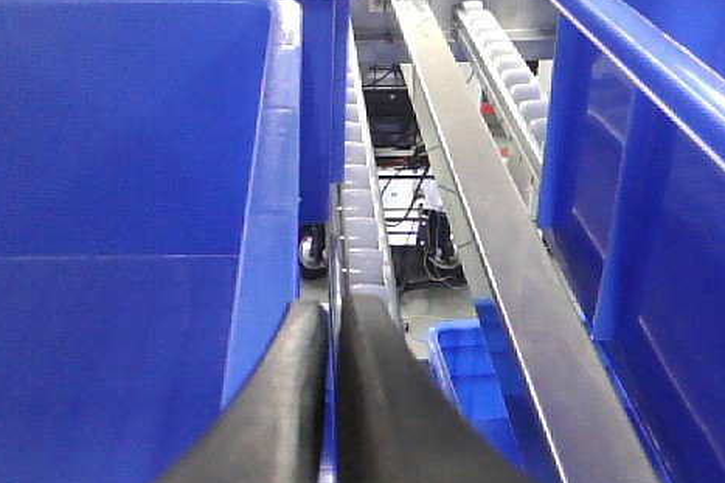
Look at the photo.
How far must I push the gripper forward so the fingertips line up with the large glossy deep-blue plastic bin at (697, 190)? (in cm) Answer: Roughly 17.6 centimeters.
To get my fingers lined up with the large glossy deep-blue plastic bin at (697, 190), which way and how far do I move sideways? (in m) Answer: 0.146 meters right, more or less.
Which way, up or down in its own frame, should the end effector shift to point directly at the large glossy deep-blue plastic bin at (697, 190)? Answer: Move the gripper down.
